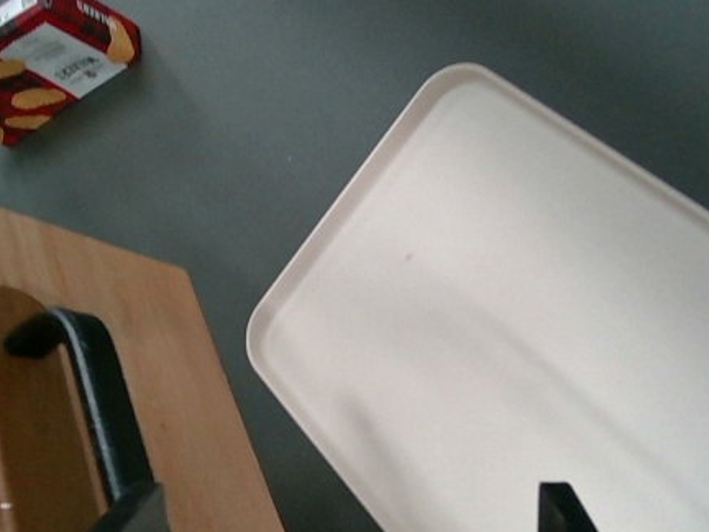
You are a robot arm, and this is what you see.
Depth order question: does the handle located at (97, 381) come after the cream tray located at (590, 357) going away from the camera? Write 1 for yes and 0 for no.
0
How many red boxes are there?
Just one
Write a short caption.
An empty pale tray on a dark grey surface, beside a wooden object with a black handle.
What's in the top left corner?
A red snack box
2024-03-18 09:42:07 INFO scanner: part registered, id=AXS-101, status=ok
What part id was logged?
The logged part id was AXS-101.
